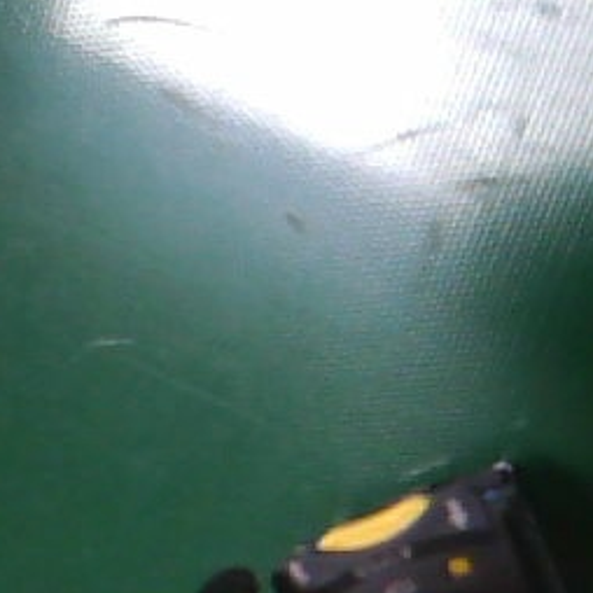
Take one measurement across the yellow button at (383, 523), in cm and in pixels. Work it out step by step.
Physical span ≈ 1.1 cm
Endpoints: (322, 550), (427, 505)
Apparent span = √((427 − 322)² + (550 − 505)²) = 114 px
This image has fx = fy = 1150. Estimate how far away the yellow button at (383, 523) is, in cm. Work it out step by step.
Depth = focal length × physical span / apparent span = 1150 × 1.1 / 114 = 11.1 cm
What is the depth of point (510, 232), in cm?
15.1
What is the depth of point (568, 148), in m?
0.149
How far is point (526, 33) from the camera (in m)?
0.148
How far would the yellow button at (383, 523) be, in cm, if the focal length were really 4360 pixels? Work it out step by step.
Depth = focal length × physical span / apparent span = 4360 × 1.1 / 114 = 42.1 cm
